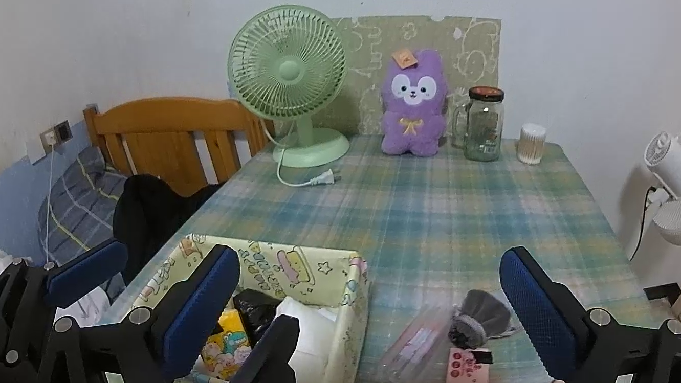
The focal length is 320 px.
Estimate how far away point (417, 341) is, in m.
0.269
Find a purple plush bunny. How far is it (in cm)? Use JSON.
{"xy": [415, 92], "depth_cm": 62.0}
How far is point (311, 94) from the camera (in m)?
0.555
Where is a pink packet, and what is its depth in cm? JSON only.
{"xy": [466, 380], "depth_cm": 22.7}
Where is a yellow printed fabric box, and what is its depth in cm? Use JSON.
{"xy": [319, 276], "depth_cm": 28.8}
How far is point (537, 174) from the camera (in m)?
0.557
